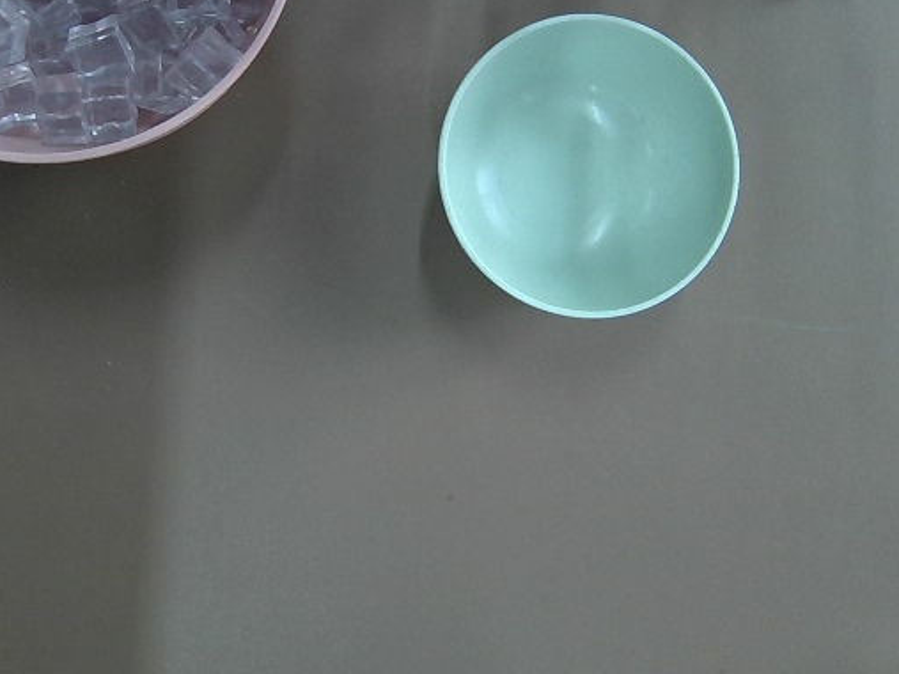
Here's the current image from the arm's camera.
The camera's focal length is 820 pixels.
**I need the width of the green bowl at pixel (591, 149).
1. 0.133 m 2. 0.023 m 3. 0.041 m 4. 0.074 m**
1

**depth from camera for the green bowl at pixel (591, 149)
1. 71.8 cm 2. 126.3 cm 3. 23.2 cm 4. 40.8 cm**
4

